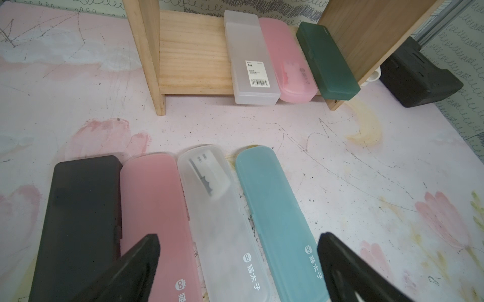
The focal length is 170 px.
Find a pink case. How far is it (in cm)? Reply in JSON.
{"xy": [153, 210], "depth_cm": 22.2}
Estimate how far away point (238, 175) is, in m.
0.280
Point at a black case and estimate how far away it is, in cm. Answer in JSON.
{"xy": [79, 250], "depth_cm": 18.4}
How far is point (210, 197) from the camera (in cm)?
24.8
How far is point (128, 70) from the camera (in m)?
0.339
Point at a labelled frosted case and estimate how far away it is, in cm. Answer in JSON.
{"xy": [229, 253], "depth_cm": 22.2}
